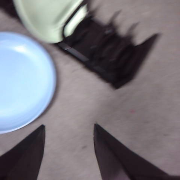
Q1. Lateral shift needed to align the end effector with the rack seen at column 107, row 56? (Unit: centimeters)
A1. 8.8 centimeters to the right

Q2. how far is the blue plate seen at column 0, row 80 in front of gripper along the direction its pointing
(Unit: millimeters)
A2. around 226 millimeters

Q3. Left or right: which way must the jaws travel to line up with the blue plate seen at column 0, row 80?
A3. left

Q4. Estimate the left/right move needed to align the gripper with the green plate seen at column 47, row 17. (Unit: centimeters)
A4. 4.5 centimeters to the left

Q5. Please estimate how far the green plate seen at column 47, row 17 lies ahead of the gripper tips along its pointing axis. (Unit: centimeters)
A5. around 27.9 centimeters

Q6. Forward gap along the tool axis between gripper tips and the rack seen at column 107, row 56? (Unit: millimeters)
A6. around 286 millimeters

